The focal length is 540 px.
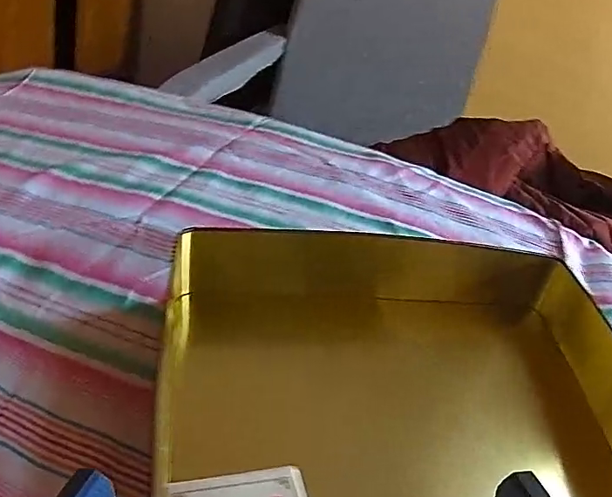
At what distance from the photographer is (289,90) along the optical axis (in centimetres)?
105.1

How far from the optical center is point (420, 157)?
643mm

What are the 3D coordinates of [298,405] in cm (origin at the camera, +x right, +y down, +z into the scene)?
(-0.4, 8.5, 28.0)

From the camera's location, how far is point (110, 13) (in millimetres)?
1152

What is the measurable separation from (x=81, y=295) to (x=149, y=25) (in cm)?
123.6

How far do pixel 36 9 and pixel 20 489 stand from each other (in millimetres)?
1019

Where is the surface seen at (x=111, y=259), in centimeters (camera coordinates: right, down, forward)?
(-13.6, 0.5, 35.8)

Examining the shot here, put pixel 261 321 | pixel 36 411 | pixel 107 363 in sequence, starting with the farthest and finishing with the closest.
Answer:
pixel 261 321
pixel 107 363
pixel 36 411

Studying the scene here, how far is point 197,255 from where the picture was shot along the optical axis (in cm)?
32.1

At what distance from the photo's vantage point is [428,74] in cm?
97.1

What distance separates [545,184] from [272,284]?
0.47m

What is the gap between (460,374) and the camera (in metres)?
0.32

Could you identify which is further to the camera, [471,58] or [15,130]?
[471,58]

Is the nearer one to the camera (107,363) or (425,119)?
(107,363)

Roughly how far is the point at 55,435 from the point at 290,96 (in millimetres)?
919

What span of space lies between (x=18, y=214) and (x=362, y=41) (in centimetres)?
78.0

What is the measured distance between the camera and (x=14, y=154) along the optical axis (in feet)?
1.52

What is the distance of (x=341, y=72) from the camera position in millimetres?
1015

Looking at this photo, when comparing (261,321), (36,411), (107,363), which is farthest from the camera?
(261,321)

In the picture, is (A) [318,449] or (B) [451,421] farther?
(B) [451,421]

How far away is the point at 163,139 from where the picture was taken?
1.707ft

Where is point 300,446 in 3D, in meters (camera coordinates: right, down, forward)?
(-0.003, 0.100, 0.258)

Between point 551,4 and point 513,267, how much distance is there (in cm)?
77.1
